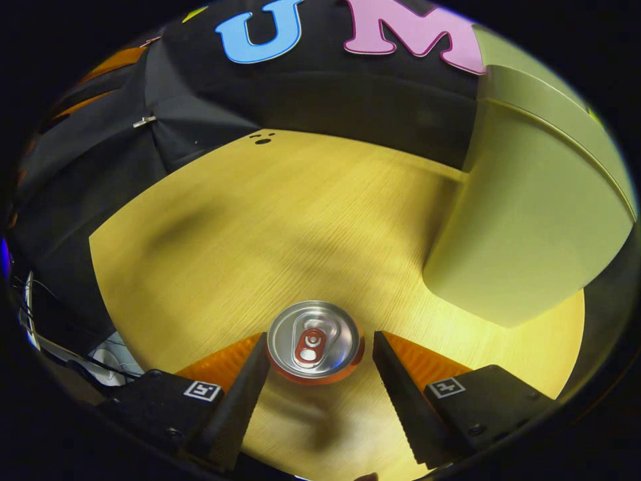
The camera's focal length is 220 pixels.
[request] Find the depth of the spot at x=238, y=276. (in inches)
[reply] Approximately 10.1 inches.
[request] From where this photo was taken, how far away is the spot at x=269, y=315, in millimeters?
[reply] Approximately 218 millimeters.
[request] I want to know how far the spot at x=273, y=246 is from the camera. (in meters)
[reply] Approximately 0.293 meters.
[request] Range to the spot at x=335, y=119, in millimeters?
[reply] Approximately 541 millimeters.
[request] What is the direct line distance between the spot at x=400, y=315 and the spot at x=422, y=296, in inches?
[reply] Approximately 1.6 inches.
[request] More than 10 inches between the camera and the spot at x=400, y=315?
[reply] No.
